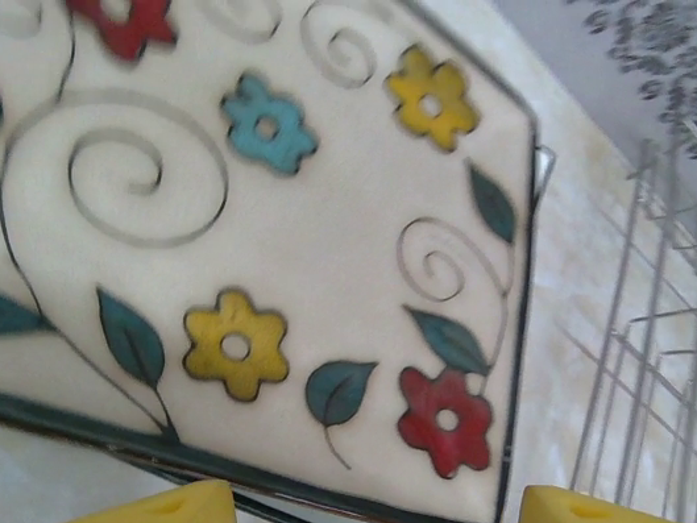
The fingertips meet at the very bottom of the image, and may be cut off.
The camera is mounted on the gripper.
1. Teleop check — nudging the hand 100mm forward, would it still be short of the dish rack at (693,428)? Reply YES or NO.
YES.
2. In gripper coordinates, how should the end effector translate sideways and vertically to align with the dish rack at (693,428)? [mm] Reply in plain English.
You'd move 218mm right and 150mm down.
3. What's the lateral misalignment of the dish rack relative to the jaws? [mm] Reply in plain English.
Something like 218mm right.
